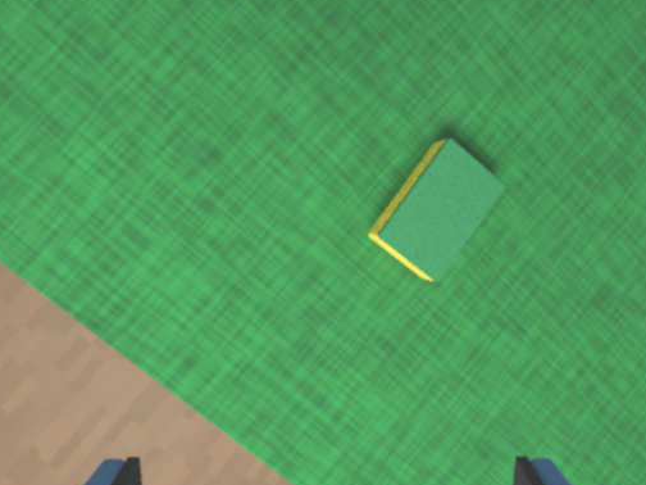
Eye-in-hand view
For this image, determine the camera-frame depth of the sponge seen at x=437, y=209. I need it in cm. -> 38.4
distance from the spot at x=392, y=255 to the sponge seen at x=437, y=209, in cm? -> 5.0
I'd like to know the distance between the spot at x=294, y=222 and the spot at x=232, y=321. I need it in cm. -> 8.3
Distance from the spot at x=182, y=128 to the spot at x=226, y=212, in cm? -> 6.3
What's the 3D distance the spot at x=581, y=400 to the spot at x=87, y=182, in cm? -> 41.6
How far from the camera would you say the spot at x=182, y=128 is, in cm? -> 37.5
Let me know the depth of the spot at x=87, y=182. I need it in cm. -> 36.6
